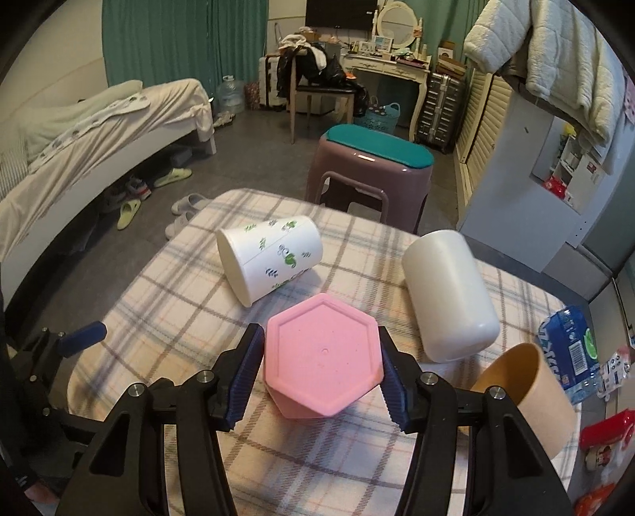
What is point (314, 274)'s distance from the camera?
0.248m

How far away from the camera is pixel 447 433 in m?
0.049

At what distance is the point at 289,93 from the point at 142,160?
3.435 feet

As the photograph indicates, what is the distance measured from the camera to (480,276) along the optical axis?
0.175m

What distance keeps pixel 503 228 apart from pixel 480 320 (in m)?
1.150

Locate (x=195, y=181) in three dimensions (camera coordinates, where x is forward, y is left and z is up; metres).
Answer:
(1.287, 0.736, 0.514)

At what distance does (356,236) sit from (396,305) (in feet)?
0.321

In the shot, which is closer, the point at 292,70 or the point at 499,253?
the point at 499,253

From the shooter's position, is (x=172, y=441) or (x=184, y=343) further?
(x=184, y=343)

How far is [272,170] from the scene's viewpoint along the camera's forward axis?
1383 millimetres

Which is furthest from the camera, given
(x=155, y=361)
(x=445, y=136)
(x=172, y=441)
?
(x=445, y=136)

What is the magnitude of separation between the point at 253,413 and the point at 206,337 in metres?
0.080

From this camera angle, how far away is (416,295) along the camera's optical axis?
0.650 ft

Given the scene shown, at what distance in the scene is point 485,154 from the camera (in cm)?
109.5

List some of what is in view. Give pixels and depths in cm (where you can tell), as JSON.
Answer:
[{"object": "plain white cup", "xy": [449, 294], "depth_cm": 16.8}, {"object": "purple stool", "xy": [373, 175], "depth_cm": 56.3}, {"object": "brown paper cup", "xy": [524, 393]}, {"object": "pink hexagonal cup", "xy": [324, 367], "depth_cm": 8.9}]

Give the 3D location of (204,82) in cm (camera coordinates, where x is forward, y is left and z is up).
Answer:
(243.0, 158.7, 257.4)

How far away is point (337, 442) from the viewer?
14.8 cm

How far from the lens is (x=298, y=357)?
0.092 meters
